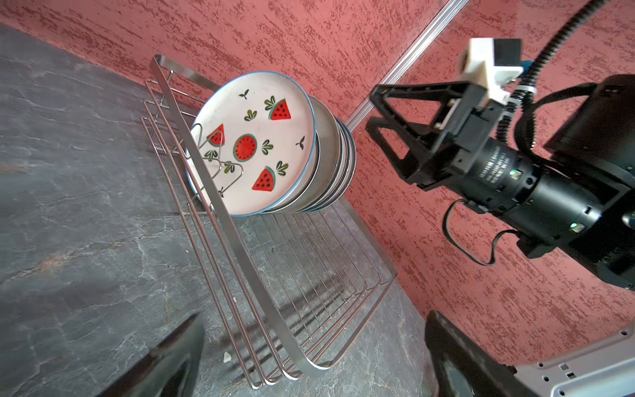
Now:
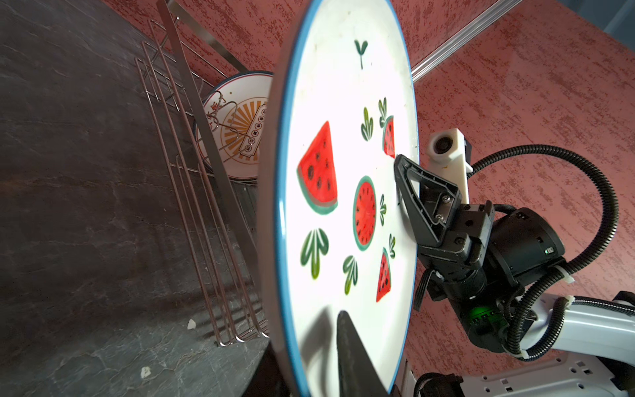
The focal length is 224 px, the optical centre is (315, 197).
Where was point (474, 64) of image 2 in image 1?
[476, 26]
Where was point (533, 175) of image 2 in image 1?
hidden
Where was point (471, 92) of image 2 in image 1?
hidden
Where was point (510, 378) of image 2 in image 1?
[571, 361]
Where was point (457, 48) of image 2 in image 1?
[455, 14]
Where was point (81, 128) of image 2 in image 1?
[102, 194]
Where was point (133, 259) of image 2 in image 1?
[164, 306]
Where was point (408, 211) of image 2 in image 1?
moved
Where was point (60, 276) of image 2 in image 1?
[103, 337]
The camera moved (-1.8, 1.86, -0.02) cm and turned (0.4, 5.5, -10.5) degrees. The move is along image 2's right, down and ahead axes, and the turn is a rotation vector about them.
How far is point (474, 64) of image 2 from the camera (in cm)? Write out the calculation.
Match in image 1: (476, 26)
Lens distortion: small, but non-square pixels can throw off triangulation
Depth ≈ 76.7 cm
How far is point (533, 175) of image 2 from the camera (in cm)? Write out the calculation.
Match in image 1: hidden, so can't triangulate
Depth ≈ 64.7 cm
